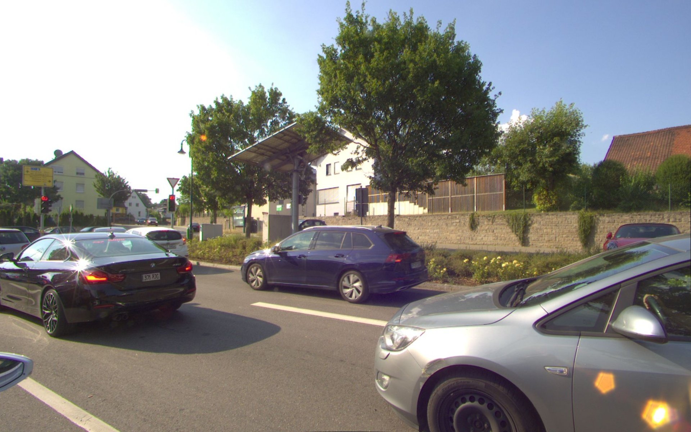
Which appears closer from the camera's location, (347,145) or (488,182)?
(347,145)

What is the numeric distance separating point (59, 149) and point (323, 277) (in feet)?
250

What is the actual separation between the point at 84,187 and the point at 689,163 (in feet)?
245

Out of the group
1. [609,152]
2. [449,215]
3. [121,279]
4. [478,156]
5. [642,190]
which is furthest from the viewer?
[609,152]

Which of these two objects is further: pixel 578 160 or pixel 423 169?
pixel 578 160

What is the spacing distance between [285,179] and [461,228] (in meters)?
12.5

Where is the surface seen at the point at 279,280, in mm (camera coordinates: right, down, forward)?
(-1494, 1253, 7883)

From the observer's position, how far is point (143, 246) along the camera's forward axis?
5945 millimetres

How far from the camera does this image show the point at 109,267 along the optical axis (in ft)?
15.6

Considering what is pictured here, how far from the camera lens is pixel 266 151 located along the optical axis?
48.3ft

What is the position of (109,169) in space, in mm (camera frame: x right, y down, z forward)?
(-36575, -7838, 54582)

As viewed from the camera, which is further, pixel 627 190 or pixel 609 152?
pixel 609 152

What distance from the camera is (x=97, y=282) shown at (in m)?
4.67

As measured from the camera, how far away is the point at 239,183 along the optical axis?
56.7ft

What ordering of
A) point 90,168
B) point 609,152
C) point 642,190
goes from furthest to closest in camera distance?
1. point 90,168
2. point 609,152
3. point 642,190

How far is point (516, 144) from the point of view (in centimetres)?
2003

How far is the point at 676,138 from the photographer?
3275 cm

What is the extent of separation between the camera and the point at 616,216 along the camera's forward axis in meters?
17.7

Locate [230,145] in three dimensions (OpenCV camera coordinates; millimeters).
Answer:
(-5971, -3861, 18343)

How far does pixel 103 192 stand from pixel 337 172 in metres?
37.9

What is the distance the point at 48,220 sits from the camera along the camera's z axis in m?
45.5

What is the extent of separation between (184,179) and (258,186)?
1586cm

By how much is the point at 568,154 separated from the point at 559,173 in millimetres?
1443
